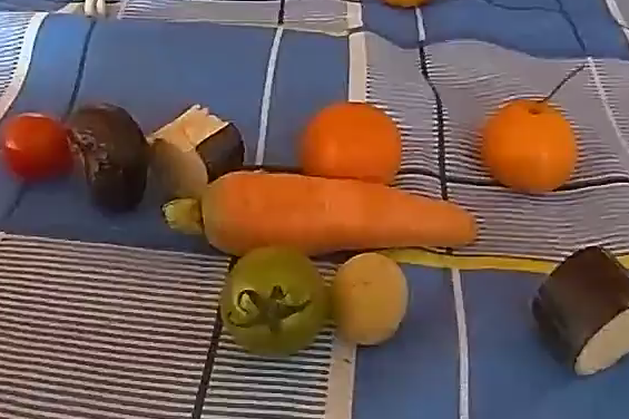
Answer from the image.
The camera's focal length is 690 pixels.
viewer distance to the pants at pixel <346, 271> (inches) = pants not visible
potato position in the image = <370, 298>
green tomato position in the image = <275, 301>
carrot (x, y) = <334, 214>
